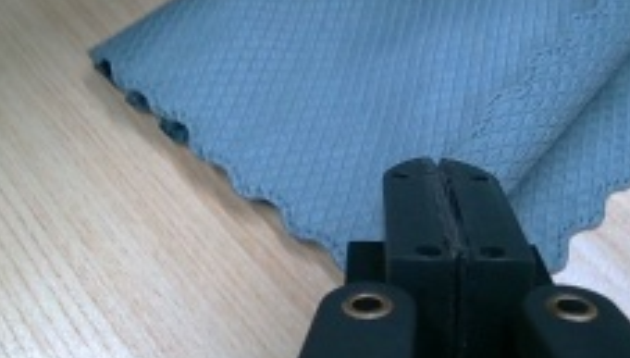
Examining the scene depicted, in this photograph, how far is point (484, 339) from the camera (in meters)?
0.073

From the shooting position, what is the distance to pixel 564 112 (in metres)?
0.124

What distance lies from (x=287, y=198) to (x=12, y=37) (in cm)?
10.2

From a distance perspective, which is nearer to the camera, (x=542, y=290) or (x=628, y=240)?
(x=542, y=290)

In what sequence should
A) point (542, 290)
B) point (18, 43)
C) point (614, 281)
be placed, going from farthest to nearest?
point (18, 43) → point (614, 281) → point (542, 290)

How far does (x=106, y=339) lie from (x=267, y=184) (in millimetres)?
43

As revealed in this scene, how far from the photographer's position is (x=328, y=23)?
0.508 feet

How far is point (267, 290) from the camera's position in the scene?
12.2cm

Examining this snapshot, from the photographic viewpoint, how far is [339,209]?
112 mm

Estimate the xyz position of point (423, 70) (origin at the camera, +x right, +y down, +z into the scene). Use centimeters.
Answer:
(2.5, -2.4, 13.5)

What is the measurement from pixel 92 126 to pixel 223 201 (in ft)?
0.135

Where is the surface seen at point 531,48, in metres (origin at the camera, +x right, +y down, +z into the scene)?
(0.053, -0.032, 0.143)

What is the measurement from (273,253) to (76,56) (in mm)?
82

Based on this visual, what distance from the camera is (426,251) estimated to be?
3.03 inches

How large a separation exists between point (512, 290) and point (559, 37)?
0.318ft

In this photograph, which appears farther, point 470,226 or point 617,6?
point 617,6

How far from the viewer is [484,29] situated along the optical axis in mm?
145

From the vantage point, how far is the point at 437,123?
12.3cm

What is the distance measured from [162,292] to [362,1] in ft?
0.295

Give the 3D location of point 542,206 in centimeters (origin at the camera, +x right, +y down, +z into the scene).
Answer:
(4.4, 0.5, 11.1)

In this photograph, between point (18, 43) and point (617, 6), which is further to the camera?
point (18, 43)

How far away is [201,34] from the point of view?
156 mm

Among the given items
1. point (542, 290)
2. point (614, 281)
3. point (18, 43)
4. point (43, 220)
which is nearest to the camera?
point (542, 290)
